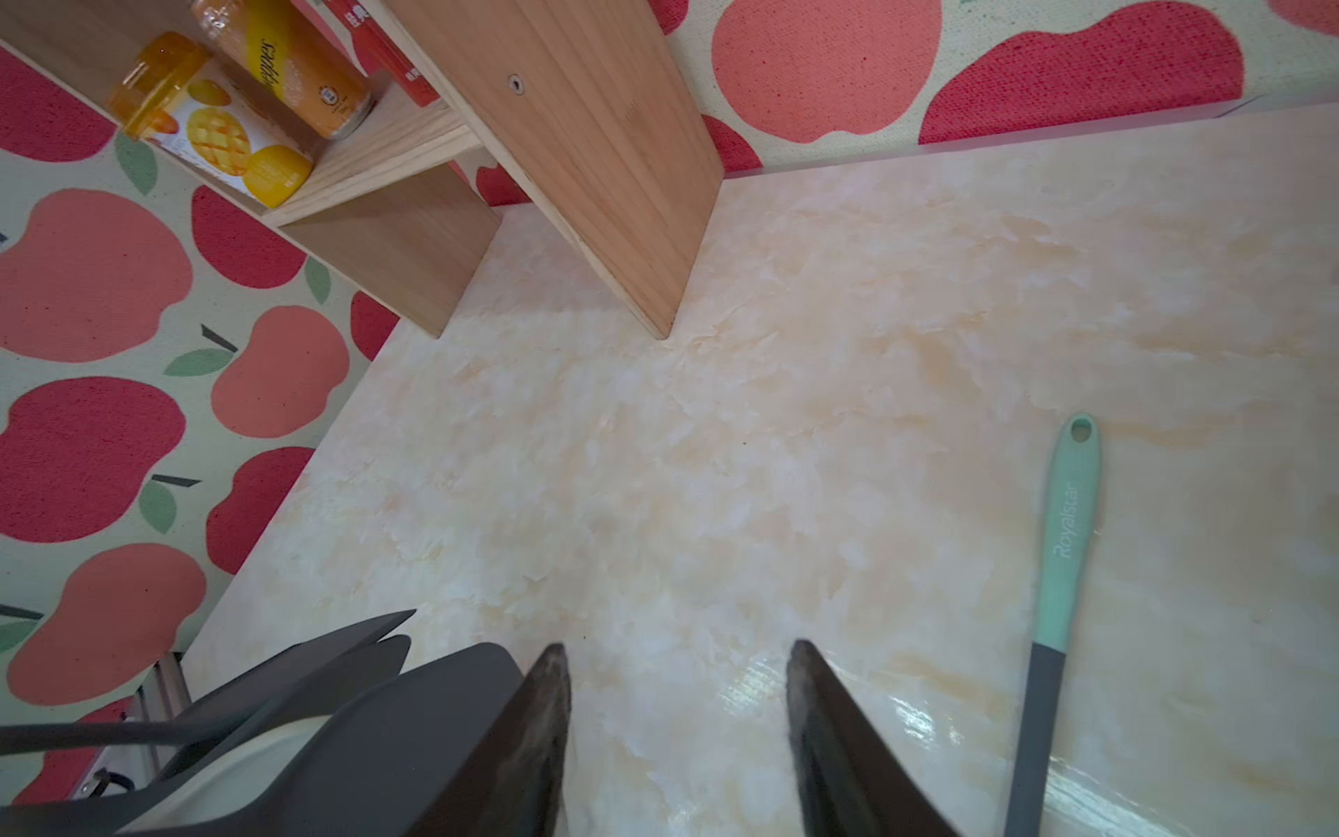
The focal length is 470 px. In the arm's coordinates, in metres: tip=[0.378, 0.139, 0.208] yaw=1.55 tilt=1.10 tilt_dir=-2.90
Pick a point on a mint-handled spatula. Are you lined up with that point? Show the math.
Mint-handled spatula: pixel (1076, 460)
Spot straight below the gripper: (848, 709)
Gap right in the picture: about 0.130 m
Gap up in the picture: about 0.098 m
Picture right, in the arm's axes = (cos(yaw), sin(yaw)) = (cos(1.55), sin(1.55)) = (0.021, 1.000)
Picture up, in the arm's axes = (-sin(yaw), cos(yaw)) = (-1.000, 0.021)
Move = gap right * picture right + gap up * picture up = 0.130 * (0.021, 1.000) + 0.098 * (-1.000, 0.021) = (-0.095, 0.132) m
New position = tip + move = (0.378, 0.139) + (-0.095, 0.132) = (0.283, 0.271) m
Distance to move = sqrt((-0.095)^2 + 0.132^2) = 0.163 m
Lined up (within 0.02 m)? 0.163 >= 0.02, so no
